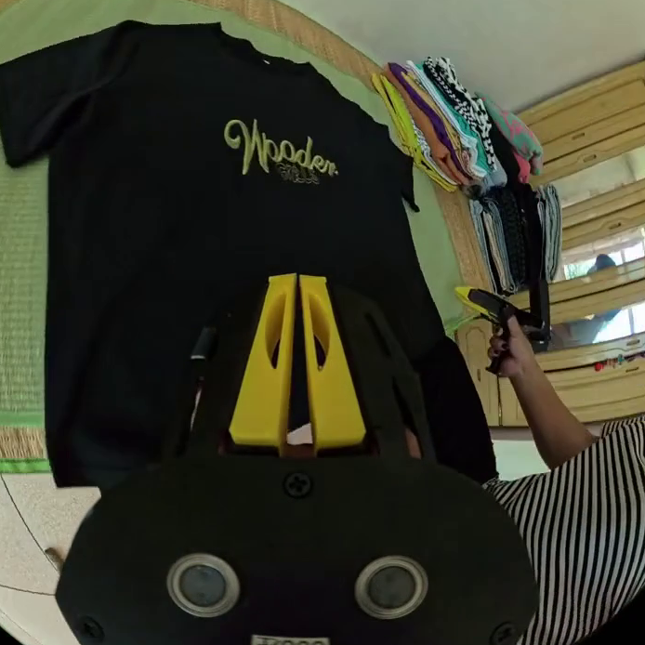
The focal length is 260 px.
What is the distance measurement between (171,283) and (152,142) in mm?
175

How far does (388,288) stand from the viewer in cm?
46.7

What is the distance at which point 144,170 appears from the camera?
213 mm

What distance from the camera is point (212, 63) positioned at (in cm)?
26.4

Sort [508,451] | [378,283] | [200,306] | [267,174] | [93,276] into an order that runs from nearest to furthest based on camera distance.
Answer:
[93,276] → [200,306] → [267,174] → [378,283] → [508,451]

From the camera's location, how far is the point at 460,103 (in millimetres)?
515

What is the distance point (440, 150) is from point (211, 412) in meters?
0.824

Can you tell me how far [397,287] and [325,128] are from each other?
340 mm

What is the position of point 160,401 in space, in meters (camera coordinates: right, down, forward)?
(-0.151, 0.080, 0.215)

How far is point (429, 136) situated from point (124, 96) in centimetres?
75.6

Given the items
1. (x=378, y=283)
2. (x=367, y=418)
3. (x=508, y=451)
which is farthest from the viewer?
(x=508, y=451)

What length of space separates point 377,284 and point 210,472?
16.82 inches

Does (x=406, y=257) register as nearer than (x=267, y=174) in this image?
No

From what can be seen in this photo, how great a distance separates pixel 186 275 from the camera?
0.245 metres

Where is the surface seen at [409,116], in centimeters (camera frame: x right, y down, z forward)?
(29.3, -63.3, 64.3)

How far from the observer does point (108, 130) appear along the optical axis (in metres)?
0.175

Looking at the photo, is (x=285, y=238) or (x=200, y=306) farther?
(x=285, y=238)

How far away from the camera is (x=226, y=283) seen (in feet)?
0.897

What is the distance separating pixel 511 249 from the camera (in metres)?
0.921

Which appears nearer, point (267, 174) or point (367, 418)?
point (367, 418)

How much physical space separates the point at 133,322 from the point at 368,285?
1.129 feet

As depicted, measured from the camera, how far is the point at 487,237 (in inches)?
38.49

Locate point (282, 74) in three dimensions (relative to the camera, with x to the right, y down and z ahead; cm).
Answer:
(-7.0, -48.9, 36.9)
